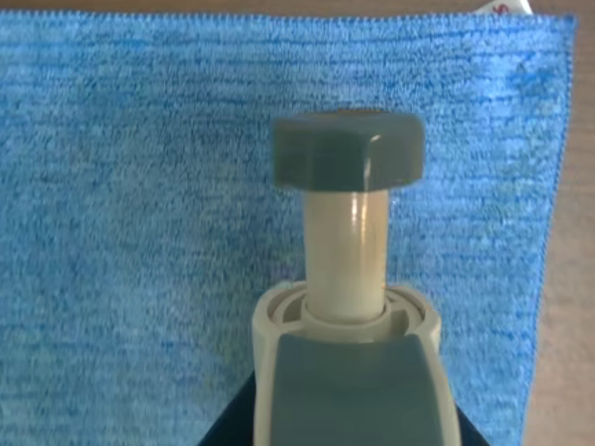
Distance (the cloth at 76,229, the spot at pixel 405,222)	5 in
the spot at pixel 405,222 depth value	7 in
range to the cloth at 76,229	7 in
